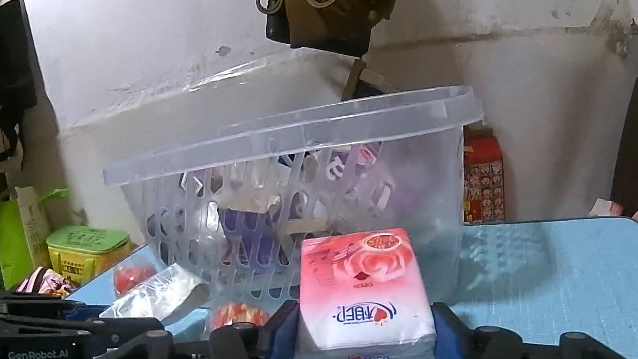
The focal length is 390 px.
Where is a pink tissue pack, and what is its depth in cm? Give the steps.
Pixel: (365, 312)
Edges: (300, 315), (427, 300)
Span in pixels = √((427 − 300)² + (315 − 300)²) = 128 px
Real span ≈ 4.4 cm
Depth = focal length × real span / span in pixels = 390 × 4.4 / 128 = 13.4 cm
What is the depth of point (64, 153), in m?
0.96
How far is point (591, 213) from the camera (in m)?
0.95
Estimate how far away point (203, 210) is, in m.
0.25
